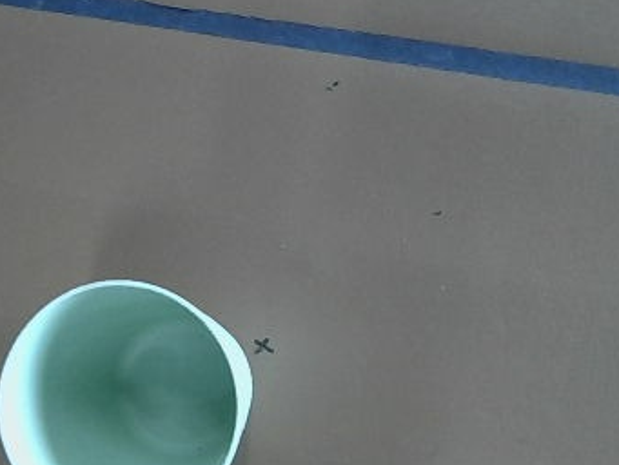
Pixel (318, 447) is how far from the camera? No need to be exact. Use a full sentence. The camera sees pixel (318, 447) at a depth of 32 centimetres.
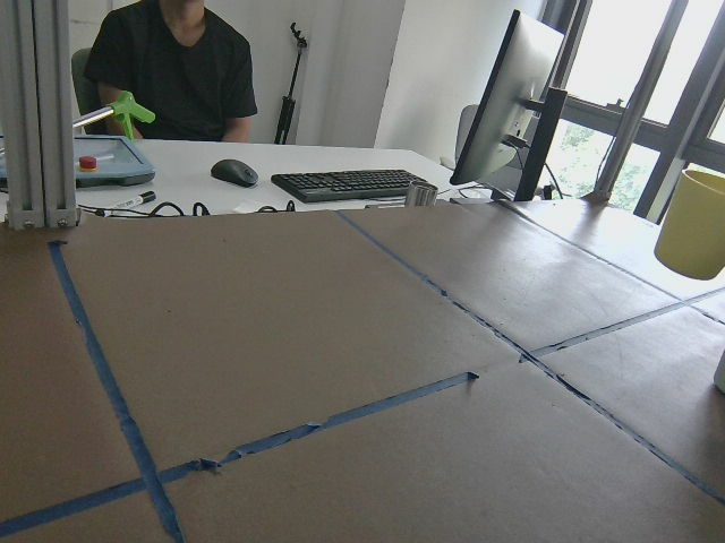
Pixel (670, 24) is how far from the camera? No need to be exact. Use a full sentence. The camera sees pixel (670, 24) at a depth of 106 centimetres.
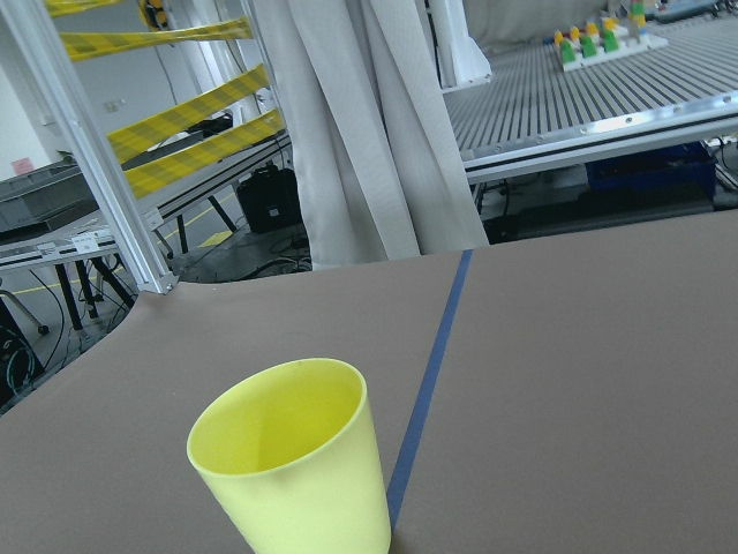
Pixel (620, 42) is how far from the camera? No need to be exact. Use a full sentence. The camera sees pixel (620, 42) at a depth of 167 centimetres.
